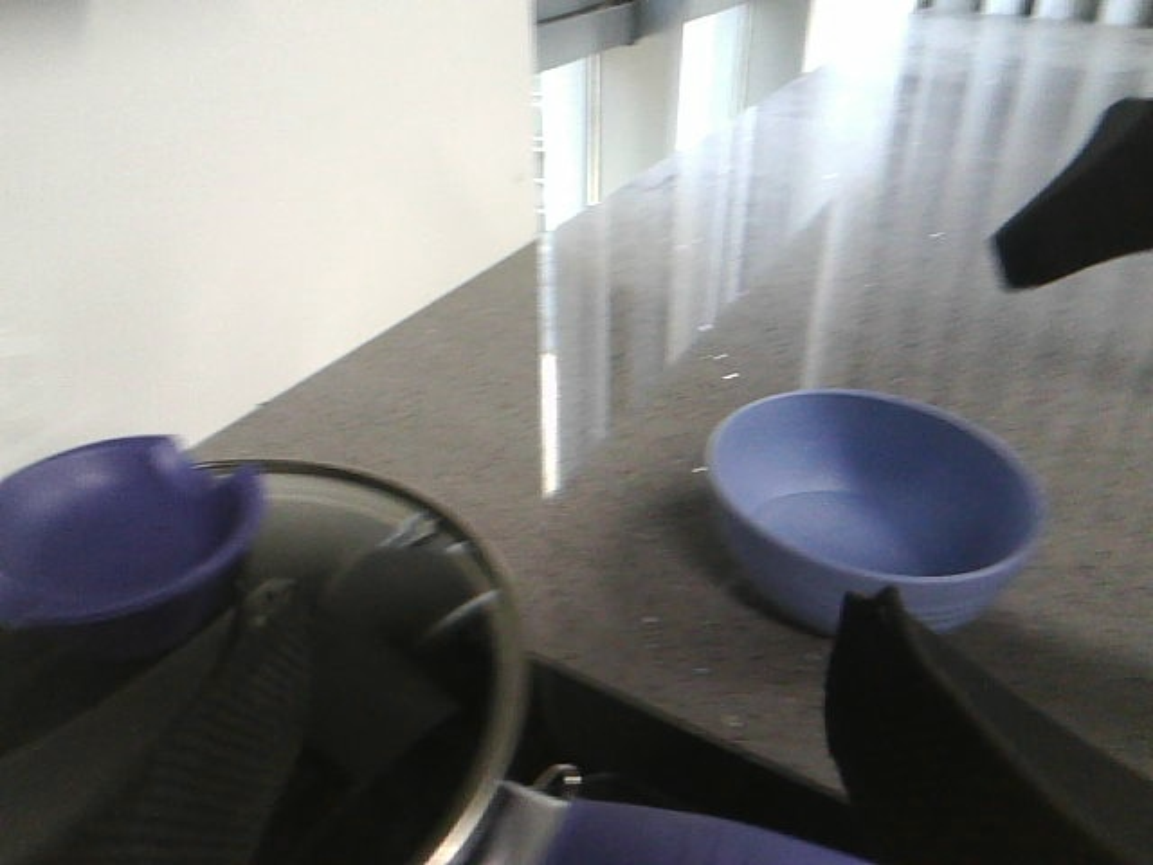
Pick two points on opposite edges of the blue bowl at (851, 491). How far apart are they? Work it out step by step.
True size ≈ 13.6 cm
Opposite edges: (719, 515), (1041, 504)
Size in the image = √((1041 − 719)² + (515 − 504)²) = 322 px
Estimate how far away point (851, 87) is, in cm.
127.1
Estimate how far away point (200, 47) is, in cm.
45.8
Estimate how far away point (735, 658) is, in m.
0.397
